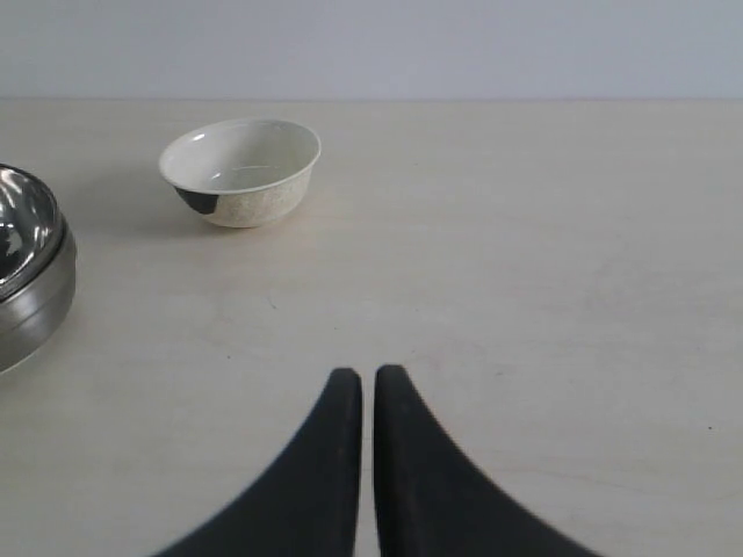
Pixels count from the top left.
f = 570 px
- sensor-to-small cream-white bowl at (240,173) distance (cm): 50.2
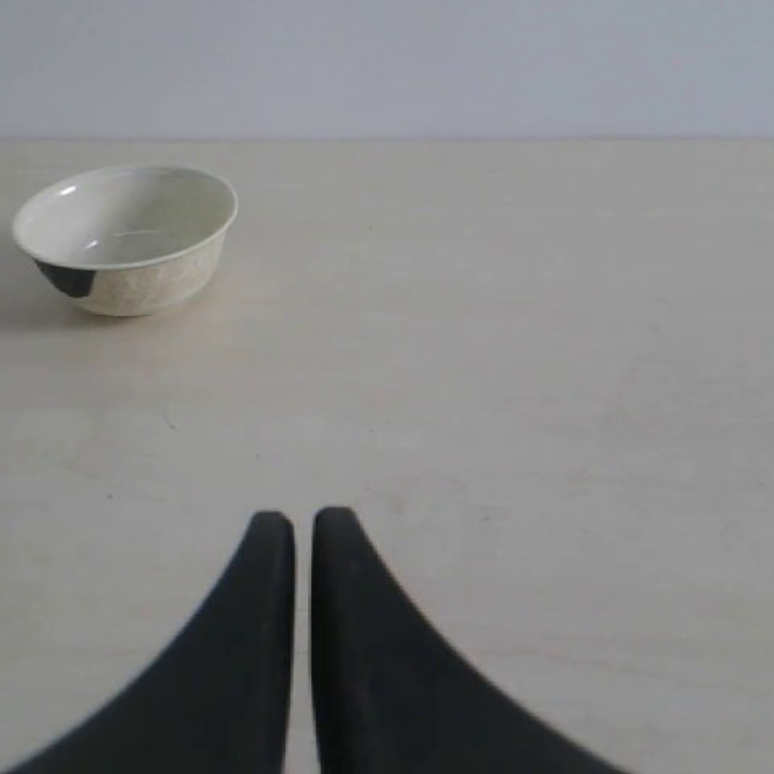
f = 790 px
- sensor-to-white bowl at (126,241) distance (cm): 50.2
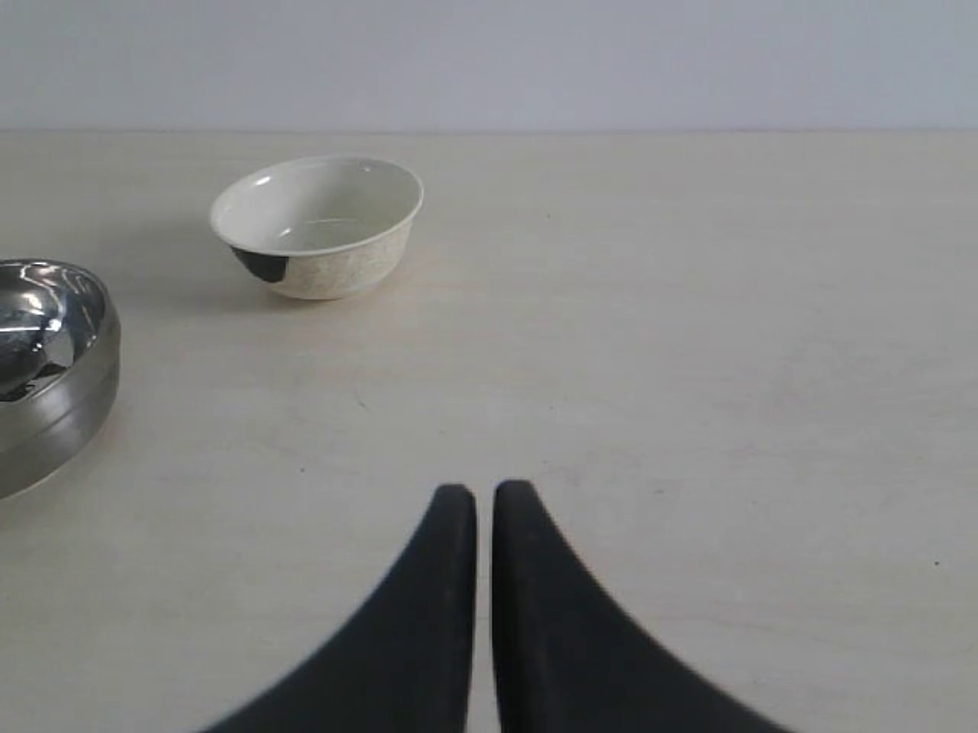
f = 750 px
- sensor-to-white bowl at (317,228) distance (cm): 50.2
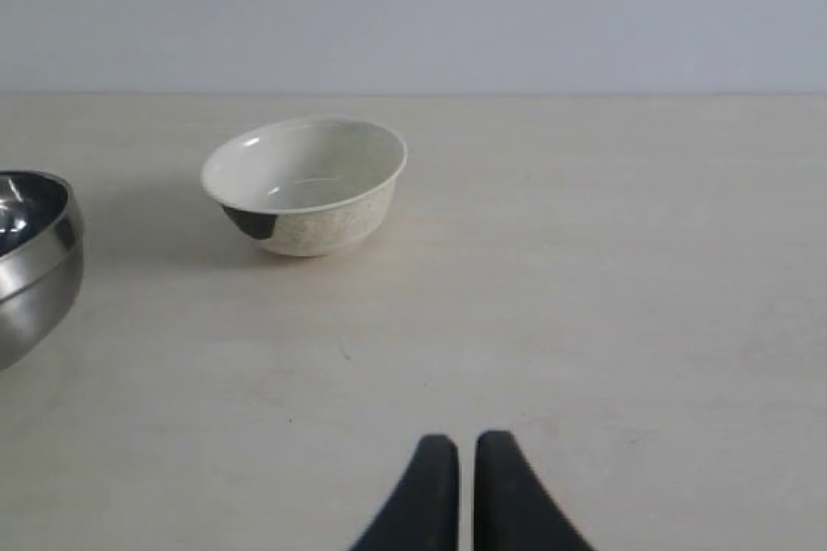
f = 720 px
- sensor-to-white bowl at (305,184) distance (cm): 50.3
